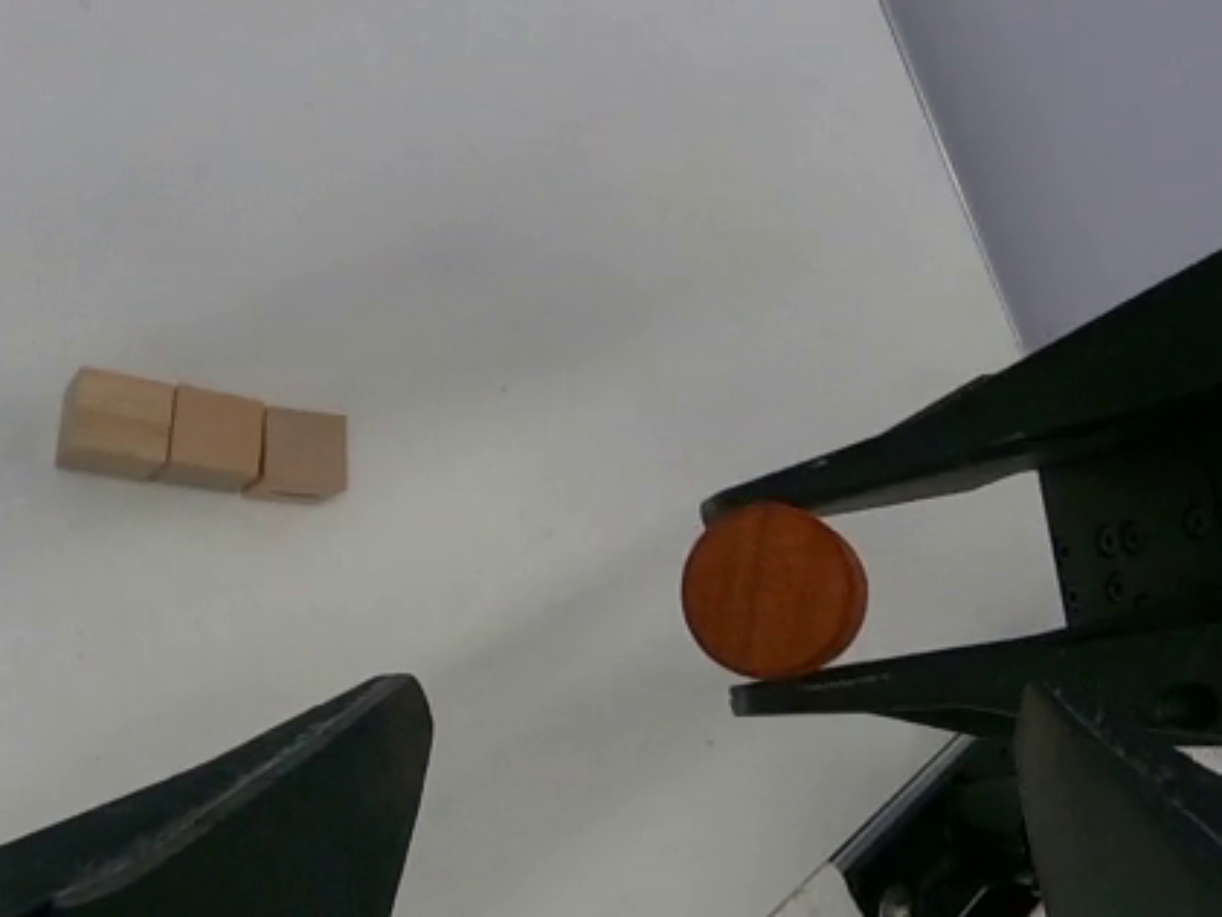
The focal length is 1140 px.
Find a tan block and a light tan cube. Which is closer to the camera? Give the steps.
Tan block: pixel (114, 422), depth ~ 38.1 cm
Light tan cube: pixel (306, 445), depth ~ 42.2 cm
Comparison: 38.1 < 42.2
Closer to the camera: tan block
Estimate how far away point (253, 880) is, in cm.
10.0
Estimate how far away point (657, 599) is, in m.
0.555
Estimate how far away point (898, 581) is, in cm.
67.0
